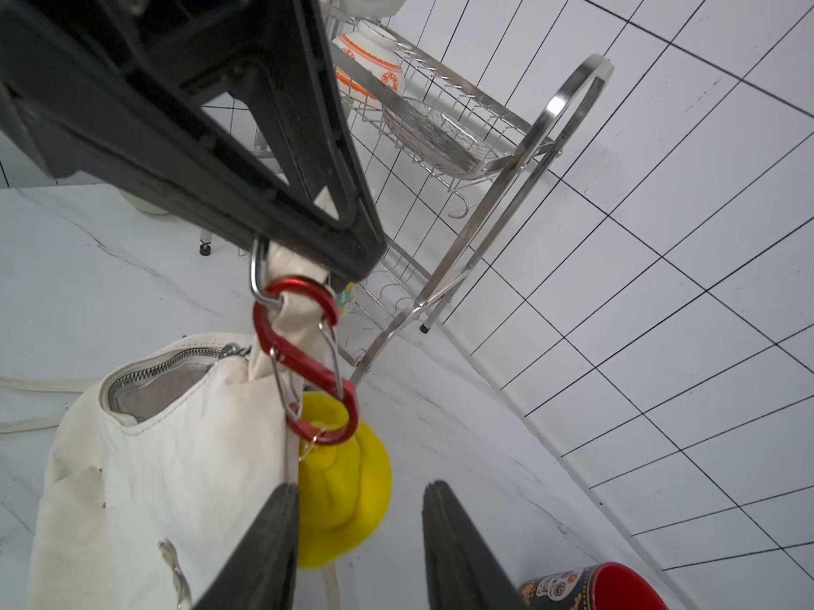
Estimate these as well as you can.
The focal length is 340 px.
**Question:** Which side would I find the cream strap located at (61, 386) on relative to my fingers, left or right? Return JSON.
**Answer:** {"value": "left"}

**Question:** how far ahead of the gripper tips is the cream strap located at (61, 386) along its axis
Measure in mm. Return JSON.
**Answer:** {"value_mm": 220}

